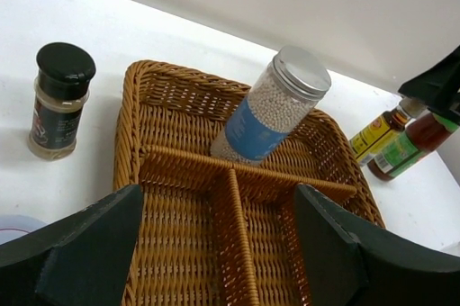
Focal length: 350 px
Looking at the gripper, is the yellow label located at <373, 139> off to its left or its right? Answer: right
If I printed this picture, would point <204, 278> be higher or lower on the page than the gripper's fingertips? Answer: lower
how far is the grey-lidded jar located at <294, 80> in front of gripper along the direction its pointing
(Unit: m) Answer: 0.157 m
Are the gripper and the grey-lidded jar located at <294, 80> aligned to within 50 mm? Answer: no
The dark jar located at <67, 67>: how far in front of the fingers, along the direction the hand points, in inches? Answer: 5.1 in
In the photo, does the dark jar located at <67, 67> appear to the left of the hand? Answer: yes
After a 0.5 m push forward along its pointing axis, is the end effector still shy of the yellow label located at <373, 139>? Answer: no
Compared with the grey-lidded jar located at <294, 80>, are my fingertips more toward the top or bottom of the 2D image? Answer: bottom
